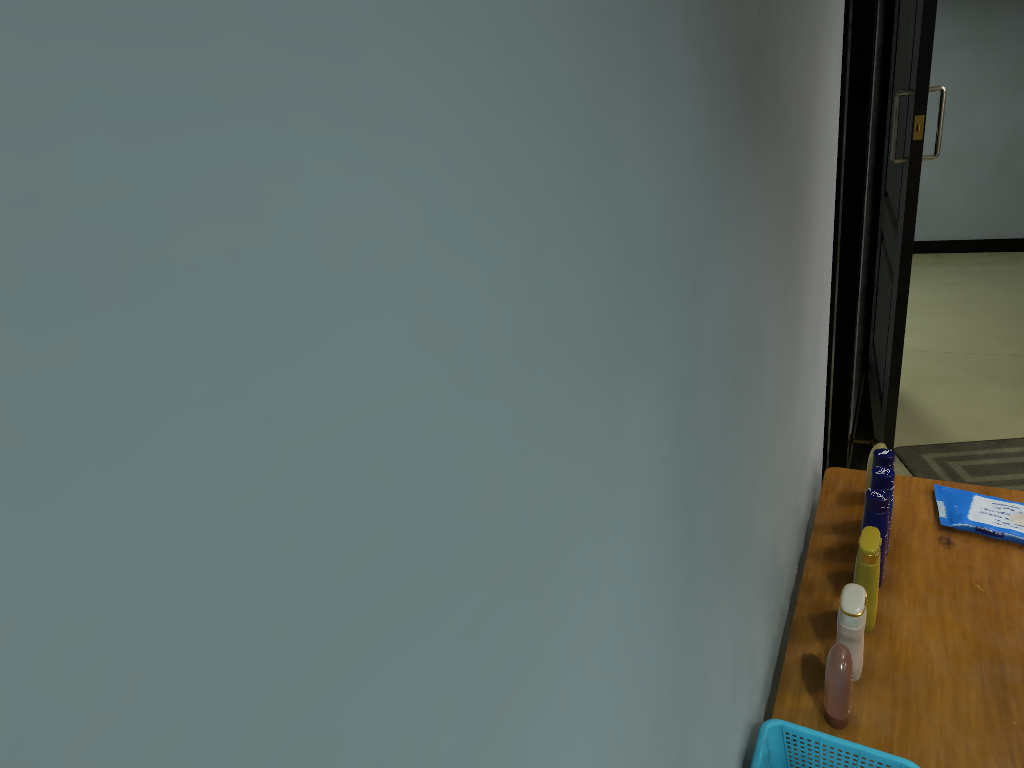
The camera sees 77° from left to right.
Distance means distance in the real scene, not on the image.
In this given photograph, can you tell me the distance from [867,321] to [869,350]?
14.8cm

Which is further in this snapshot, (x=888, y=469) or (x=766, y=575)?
(x=888, y=469)

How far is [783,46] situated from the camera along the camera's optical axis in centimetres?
66.0

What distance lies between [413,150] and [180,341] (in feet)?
0.285

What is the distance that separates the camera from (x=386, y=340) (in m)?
0.177

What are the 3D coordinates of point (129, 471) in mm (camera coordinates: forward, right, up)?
(119, -70, -16)

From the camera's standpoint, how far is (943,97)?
6.437 ft

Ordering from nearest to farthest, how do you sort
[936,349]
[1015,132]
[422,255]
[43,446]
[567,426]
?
1. [43,446]
2. [422,255]
3. [567,426]
4. [936,349]
5. [1015,132]

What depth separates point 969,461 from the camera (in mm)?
2565

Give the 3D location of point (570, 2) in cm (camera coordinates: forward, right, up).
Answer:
(25.4, 2.3, 14.9)

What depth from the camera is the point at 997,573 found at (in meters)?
1.071

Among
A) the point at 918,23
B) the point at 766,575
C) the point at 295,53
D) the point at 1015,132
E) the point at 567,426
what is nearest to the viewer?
the point at 295,53

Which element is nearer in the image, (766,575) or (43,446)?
(43,446)

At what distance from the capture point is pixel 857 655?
2.991 ft

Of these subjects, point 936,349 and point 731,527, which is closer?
point 731,527

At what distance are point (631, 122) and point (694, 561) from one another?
334 mm

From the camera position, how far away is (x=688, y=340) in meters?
0.439

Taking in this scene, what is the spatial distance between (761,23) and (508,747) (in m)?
0.588

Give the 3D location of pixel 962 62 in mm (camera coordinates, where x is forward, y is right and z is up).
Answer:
(4458, 3093, 2207)

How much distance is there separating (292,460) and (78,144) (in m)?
0.076

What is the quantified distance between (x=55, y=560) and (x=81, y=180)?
2.52 inches

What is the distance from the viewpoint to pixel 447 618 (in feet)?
0.700

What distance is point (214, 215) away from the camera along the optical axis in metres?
0.130
